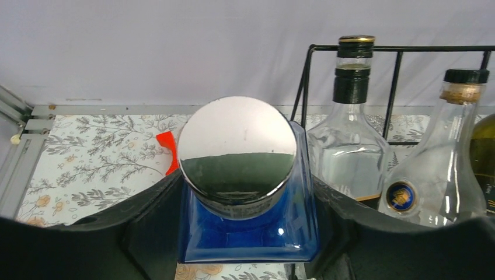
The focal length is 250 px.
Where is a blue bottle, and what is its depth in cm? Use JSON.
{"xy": [248, 212], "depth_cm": 9.3}
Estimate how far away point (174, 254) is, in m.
0.109
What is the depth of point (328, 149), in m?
0.230
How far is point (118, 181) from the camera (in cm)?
38.4
